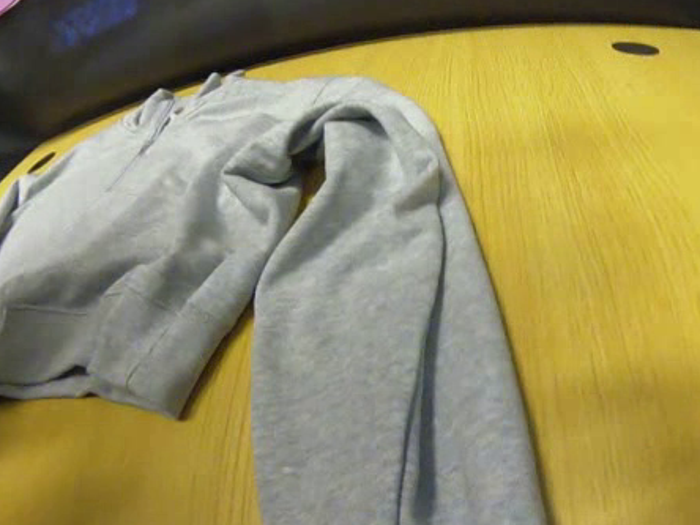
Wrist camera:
Input: I need to know which is nearer the camera, the surface at column 661, row 453 or the surface at column 128, row 185.
Output: the surface at column 661, row 453
Input: The surface at column 440, row 489 and the surface at column 450, row 374: distance? A rough figure will do.
Output: approx. 55 mm
Input: For the log: distance between the surface at column 661, row 453 and the surface at column 617, row 226? A rough figure will do.
Output: approx. 150 mm
Input: Give me the range from the camera to the surface at column 617, row 226. A rough figure will do.
Output: approx. 250 mm
Input: Does the surface at column 429, row 30 sit beyond the 400 mm mark from the camera? (yes/no)
Output: yes
Input: Estimate the distance between the camera and the surface at column 440, row 489. A rough figure will do.
Output: approx. 169 mm
Input: Depth to the surface at column 450, row 374, please. A rough figure will do.
Output: approx. 203 mm
Input: Tell me the distance between the surface at column 429, row 30 and the surface at column 538, row 232. A rough figure will do.
Output: approx. 516 mm
